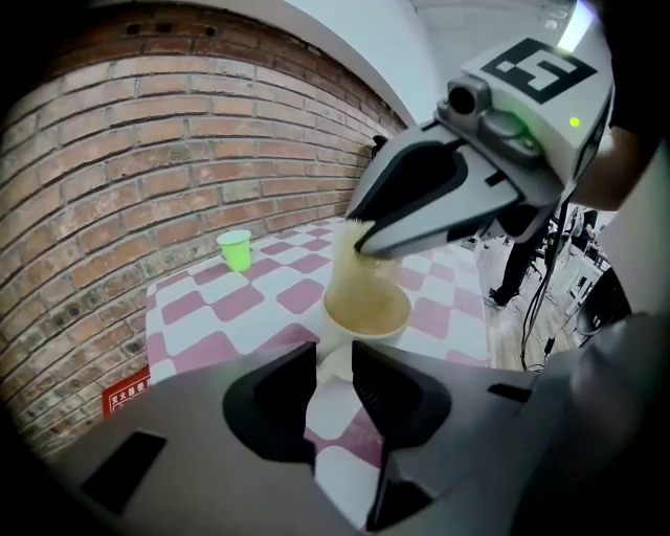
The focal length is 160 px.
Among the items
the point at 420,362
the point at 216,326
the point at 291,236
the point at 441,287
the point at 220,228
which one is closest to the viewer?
the point at 420,362

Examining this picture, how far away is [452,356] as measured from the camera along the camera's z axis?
0.578ft

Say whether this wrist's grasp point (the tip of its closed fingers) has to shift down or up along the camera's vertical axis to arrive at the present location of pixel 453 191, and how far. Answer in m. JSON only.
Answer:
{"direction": "up", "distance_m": 0.096}

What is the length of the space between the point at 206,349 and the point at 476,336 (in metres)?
0.413

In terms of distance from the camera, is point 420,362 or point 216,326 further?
point 216,326

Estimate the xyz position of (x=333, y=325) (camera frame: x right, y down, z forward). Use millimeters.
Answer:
(-2, 47, 122)

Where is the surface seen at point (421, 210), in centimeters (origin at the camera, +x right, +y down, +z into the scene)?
(4.9, -3.2, 8.2)

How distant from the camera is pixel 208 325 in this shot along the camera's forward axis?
202mm

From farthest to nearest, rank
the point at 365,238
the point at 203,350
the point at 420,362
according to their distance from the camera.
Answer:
the point at 203,350, the point at 365,238, the point at 420,362

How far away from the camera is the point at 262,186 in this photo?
1.419 feet

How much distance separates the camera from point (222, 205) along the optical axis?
360mm

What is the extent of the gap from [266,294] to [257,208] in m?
0.310

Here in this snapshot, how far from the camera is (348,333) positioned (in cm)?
11.6

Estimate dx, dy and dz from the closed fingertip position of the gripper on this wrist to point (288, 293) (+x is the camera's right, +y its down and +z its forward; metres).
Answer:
(-0.094, -0.003, 0.170)

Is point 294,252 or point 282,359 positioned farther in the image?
point 294,252

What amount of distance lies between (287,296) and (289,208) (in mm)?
387

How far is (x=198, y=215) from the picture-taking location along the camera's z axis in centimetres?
31.7

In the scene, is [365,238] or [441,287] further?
[441,287]

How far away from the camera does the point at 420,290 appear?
304mm

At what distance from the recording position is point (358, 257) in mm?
116

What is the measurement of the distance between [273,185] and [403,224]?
1.653 feet

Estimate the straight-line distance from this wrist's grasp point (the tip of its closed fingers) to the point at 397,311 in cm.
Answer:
6.7

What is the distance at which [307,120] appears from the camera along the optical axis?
446mm

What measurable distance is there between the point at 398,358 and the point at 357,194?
11.1cm

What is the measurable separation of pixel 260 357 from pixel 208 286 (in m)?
0.299

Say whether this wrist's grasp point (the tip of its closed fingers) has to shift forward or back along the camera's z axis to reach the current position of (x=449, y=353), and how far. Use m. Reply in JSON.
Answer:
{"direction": "forward", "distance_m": 0.071}

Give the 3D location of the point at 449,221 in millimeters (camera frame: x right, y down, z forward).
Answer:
(61, -24, 72)
